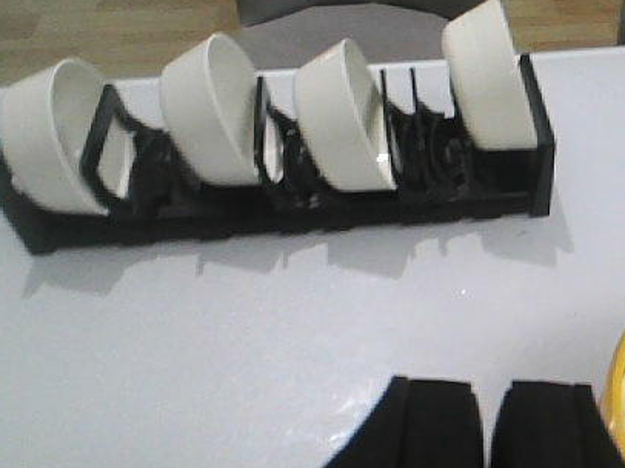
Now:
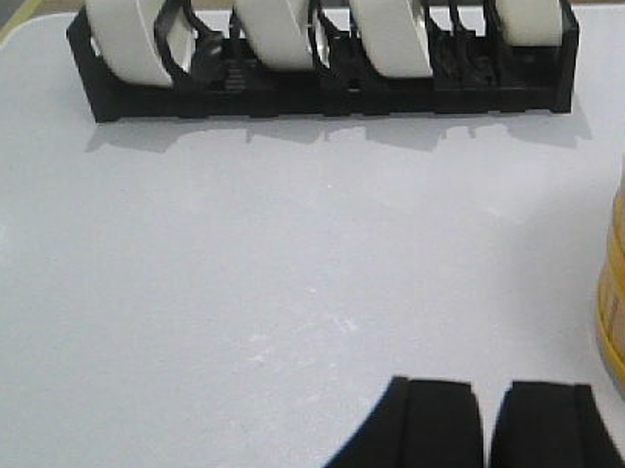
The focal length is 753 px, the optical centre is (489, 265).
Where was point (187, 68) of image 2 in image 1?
[123, 191]
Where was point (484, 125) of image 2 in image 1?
[456, 236]
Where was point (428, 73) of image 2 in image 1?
[391, 186]
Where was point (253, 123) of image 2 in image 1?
[204, 248]
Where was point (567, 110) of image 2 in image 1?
[546, 212]
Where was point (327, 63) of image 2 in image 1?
[278, 174]
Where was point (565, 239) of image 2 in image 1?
hidden
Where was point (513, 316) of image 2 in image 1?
out of view
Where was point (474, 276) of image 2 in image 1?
hidden
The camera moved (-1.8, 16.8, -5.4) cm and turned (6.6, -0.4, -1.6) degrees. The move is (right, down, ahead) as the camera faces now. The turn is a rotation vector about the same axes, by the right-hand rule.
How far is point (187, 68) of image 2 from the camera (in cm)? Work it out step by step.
Match in image 1: (123, 191)
Lens distortion: small
Corrected for the turn = (123, 191) rotated by (-6.6, 0.4, 1.6) degrees = (132, 268)
Parallax in y = 268 - 68 = 200 px
Pixels from centre = 268 - 265 = 3 px
Depth = (focal length * move down - pixels from centre * move ahead) / parallax = (753 * 16.8 - 3 * (-5.4)) / 200 = (12650.4 - (-16.2)) / 200 = 12666.6 / 200 = 63.3 cm
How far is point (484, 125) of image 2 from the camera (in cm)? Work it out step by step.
Match in image 1: (456, 236)
Lens distortion: small
Corrected for the turn = (456, 236) rotated by (-6.6, 0.4, 1.6) degrees = (461, 322)
Parallax in y = 322 - 125 = 197 px
Pixels from centre = 322 - 265 = 57 px
Depth = (focal length * move down - pixels from centre * move ahead) / parallax = (753 * 16.8 - 57 * (-5.4)) / 197 = (12650.4 - (-307.8)) / 197 = 12958.2 / 197 = 65.8 cm
